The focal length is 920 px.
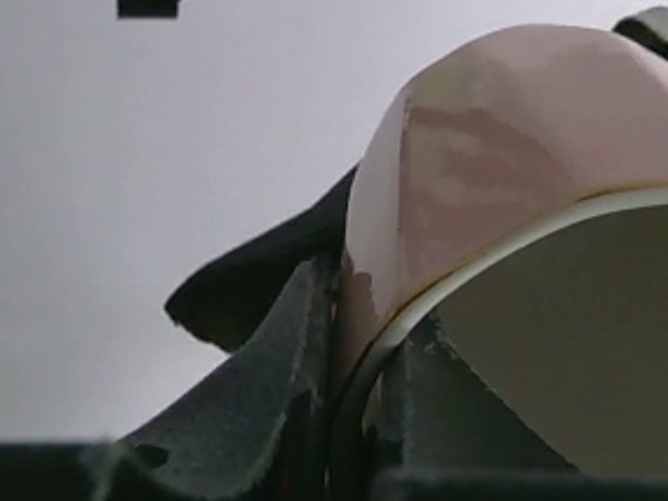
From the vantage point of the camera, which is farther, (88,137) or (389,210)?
(88,137)

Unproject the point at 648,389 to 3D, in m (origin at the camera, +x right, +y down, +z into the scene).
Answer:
(0.060, 0.026, 0.173)

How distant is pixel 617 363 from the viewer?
0.578 feet

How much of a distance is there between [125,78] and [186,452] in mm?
722

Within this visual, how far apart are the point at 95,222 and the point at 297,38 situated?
0.231 meters

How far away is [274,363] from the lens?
0.338ft

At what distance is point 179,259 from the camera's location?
0.820m

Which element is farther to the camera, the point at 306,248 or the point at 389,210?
the point at 306,248

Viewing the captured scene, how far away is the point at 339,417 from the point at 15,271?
753mm

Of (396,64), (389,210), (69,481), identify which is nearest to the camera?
(69,481)

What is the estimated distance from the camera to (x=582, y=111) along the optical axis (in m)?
0.131

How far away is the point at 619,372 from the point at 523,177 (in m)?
0.074

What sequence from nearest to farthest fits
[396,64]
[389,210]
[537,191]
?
[537,191]
[389,210]
[396,64]

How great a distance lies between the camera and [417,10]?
2.618 ft

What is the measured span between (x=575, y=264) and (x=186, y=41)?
0.635 m

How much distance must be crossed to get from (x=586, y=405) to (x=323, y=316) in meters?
0.078

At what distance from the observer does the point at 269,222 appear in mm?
826

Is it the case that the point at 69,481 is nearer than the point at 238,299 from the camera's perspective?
Yes

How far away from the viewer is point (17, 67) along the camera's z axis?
74.4 cm

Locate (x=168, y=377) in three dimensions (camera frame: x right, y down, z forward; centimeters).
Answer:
(-14.7, 11.2, 85.3)

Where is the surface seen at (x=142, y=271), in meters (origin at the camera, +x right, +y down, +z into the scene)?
(-0.164, 0.017, 0.816)

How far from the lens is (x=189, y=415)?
0.290ft

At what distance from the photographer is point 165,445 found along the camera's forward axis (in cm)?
8.0
